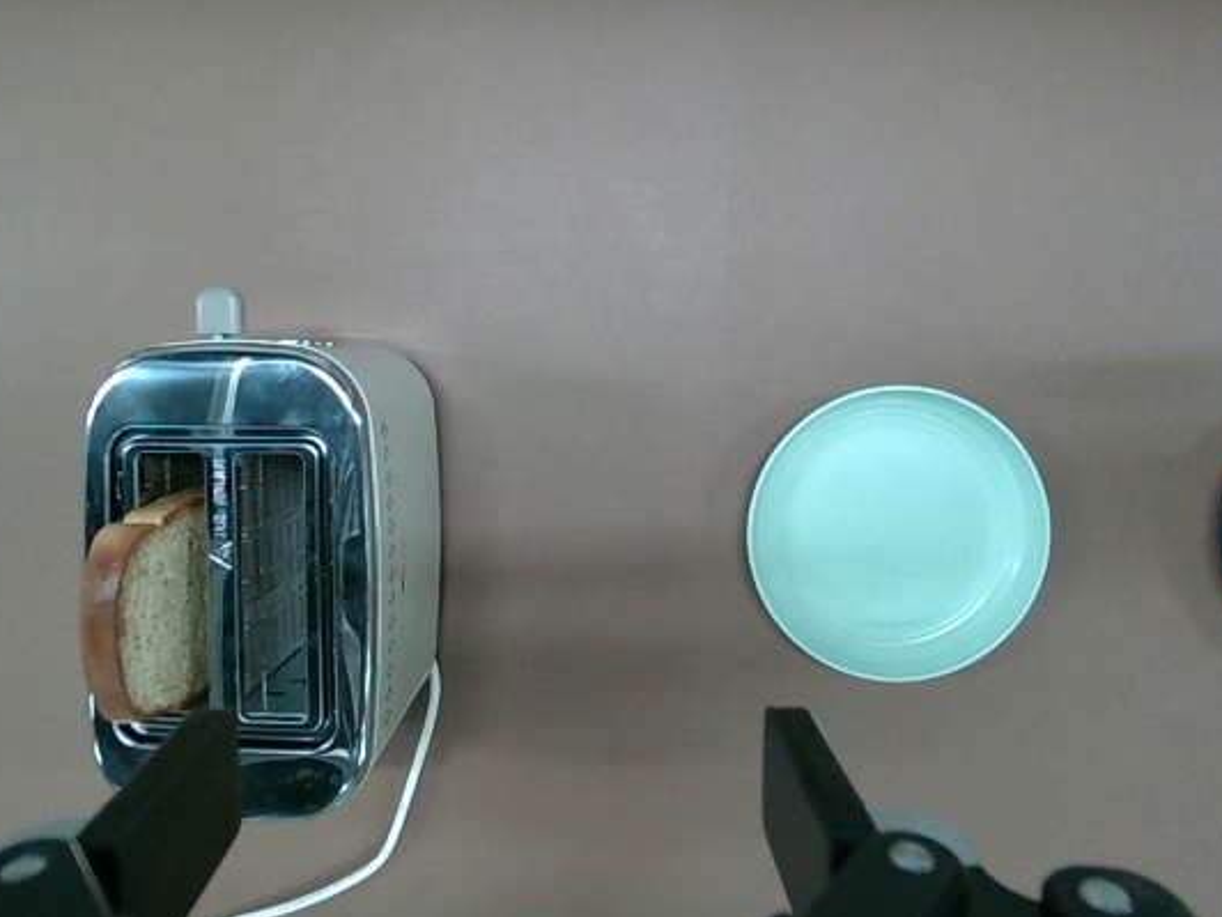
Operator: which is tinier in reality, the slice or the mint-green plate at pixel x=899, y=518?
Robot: the slice
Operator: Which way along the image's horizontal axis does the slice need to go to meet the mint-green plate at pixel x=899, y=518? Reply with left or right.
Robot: right
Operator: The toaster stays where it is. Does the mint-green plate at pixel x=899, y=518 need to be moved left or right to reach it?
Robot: left
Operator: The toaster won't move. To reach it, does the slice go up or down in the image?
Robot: up
